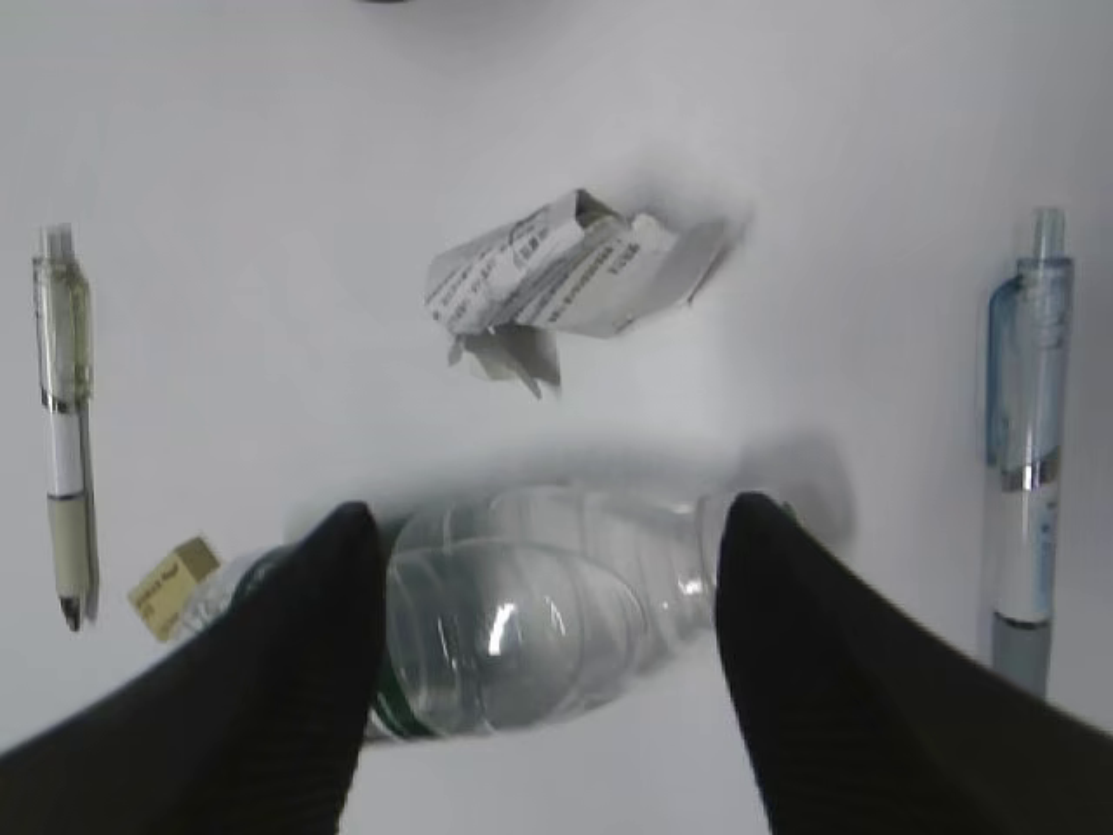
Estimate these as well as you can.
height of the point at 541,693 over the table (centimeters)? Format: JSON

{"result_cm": 4.5}

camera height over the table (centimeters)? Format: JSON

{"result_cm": 21.8}

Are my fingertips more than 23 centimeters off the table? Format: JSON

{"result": false}

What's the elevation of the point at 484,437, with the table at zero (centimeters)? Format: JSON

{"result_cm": 0.0}

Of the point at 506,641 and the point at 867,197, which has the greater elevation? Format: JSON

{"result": "point at 506,641"}

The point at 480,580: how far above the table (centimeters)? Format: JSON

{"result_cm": 4.8}

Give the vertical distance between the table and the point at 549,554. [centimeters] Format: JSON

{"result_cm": 4.4}

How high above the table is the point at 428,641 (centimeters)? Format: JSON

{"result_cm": 5.2}

